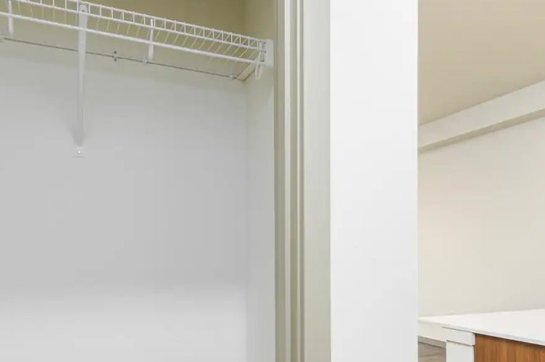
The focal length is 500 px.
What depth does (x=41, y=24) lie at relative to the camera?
60.8 inches

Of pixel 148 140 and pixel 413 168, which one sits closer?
pixel 413 168

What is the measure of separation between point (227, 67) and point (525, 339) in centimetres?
153

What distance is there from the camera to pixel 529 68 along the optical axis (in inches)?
174

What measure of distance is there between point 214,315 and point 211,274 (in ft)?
0.43

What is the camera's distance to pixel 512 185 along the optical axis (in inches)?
208

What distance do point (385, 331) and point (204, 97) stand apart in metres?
0.97

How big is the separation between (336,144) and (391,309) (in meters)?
0.40

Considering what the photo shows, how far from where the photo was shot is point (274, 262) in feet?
4.08

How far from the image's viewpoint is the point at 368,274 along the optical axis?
3.68 ft

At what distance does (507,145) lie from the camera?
5403mm

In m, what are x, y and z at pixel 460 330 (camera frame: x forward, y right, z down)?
(2.24, 0.90, 0.71)

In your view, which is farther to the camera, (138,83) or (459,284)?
(459,284)

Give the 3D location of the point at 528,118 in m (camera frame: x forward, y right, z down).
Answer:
(5.06, 2.62, -0.61)

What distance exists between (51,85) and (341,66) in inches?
33.8

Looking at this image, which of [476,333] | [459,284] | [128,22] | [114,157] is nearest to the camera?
[128,22]

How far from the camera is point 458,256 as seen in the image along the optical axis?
19.8 feet

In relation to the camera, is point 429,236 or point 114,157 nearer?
point 114,157

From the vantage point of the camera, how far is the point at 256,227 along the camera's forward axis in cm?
161

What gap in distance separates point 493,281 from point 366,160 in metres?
4.97

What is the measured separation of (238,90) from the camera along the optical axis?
1746mm

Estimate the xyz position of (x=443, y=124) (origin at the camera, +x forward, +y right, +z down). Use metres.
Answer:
(6.12, 2.10, -0.66)

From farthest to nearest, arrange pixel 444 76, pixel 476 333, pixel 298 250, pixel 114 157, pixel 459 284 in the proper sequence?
pixel 459 284 > pixel 444 76 > pixel 476 333 > pixel 114 157 > pixel 298 250
